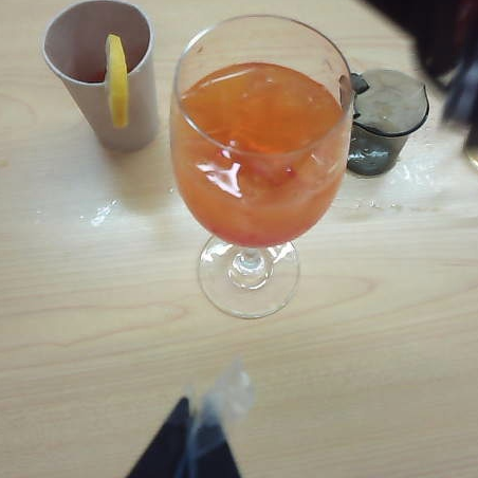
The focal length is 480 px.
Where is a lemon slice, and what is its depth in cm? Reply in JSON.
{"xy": [117, 73], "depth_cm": 27.6}
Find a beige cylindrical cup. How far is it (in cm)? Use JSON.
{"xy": [77, 33], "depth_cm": 34.1}
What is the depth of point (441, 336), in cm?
33.1
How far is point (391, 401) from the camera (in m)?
0.314
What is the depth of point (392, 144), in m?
0.342
